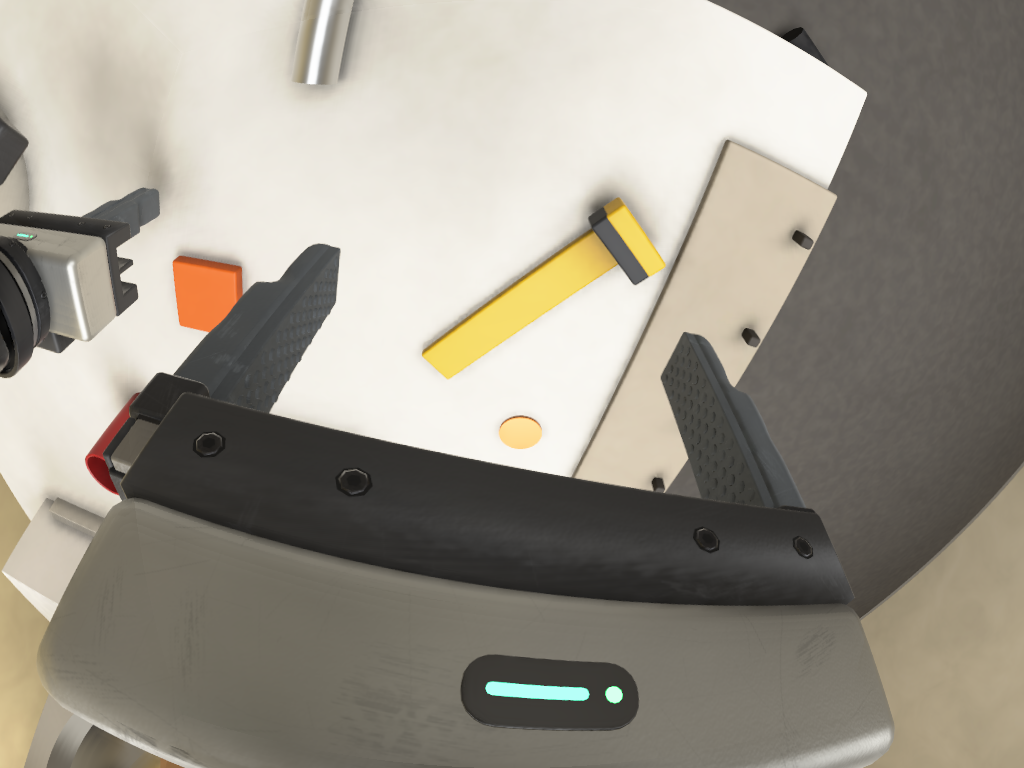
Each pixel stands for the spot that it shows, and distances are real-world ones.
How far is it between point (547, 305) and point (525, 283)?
22 millimetres

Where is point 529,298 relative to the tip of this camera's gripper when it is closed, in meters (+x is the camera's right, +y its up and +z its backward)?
(0.012, 0.036, -0.175)

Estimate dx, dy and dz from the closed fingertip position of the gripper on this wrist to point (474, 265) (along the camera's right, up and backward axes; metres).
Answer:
(-0.025, 0.058, -0.170)

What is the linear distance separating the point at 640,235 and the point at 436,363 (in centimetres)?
17.3

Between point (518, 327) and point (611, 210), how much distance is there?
0.108 meters

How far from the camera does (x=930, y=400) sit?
134.0cm

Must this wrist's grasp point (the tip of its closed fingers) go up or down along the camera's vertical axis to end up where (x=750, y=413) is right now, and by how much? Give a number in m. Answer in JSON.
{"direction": "down", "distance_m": 0.030}

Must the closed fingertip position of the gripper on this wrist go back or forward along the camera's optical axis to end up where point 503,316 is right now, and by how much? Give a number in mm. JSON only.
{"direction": "forward", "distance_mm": 184}

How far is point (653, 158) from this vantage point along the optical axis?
0.273 m

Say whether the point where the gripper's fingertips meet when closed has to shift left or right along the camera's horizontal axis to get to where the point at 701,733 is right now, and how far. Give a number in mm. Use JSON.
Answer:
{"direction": "right", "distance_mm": 21}

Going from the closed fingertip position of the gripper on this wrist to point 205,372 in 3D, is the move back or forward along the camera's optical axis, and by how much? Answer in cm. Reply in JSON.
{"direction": "back", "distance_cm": 7.0}

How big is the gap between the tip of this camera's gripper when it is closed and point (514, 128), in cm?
17.3

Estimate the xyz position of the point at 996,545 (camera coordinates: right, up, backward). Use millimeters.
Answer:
(2732, -911, -1675)

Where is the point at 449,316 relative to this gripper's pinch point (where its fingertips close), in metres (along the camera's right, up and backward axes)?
(-0.045, 0.026, -0.194)

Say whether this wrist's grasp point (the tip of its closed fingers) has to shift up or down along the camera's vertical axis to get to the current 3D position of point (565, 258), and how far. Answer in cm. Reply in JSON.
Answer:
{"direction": "up", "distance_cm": 5.9}

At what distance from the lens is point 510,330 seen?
0.342m

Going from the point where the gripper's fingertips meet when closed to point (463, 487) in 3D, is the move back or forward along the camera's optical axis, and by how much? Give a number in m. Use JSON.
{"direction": "back", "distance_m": 0.088}

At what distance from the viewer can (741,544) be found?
6.7cm

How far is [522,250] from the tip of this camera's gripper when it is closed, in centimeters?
17.6

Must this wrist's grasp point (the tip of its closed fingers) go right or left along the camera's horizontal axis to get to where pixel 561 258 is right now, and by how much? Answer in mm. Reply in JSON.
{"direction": "right", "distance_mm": 32}
